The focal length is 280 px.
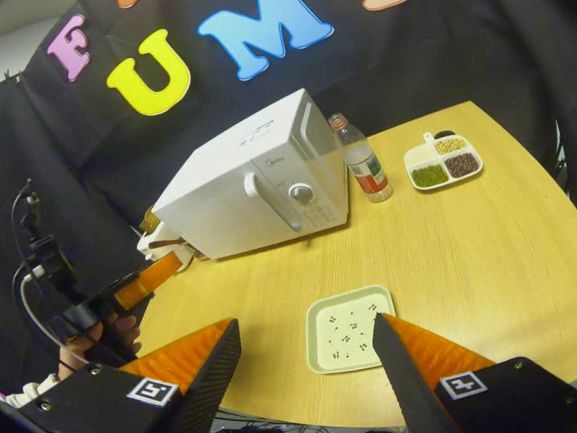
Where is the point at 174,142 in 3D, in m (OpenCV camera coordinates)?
(-0.416, -0.300, 0.886)

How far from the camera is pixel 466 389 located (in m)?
0.059

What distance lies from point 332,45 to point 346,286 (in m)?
0.691

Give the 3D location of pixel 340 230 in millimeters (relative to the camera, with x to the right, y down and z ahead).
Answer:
(106, 33, 541)

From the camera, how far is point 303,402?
12.12 inches

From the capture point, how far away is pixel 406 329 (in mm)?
119

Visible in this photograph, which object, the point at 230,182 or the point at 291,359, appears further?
the point at 230,182

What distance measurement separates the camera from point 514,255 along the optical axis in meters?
0.286

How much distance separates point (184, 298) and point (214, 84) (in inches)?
28.50

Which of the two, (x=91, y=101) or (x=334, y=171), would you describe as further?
(x=91, y=101)

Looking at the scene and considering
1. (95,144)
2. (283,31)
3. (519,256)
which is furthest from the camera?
(95,144)

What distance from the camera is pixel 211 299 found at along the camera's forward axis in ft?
1.987

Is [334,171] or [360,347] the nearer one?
[360,347]

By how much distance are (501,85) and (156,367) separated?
3.223 ft

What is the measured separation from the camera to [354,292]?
15.86 inches

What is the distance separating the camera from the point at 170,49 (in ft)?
2.120

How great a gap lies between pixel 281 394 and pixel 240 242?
38.4cm

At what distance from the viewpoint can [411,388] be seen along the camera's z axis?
0.079 metres

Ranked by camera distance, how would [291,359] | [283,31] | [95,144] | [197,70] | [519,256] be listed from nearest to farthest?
1. [519,256]
2. [291,359]
3. [283,31]
4. [197,70]
5. [95,144]

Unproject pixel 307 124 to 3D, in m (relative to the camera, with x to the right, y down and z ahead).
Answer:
(0.036, -0.205, 0.500)

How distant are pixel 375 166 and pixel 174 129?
0.718 metres

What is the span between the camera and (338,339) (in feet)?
1.205

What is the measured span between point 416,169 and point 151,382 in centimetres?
58.5
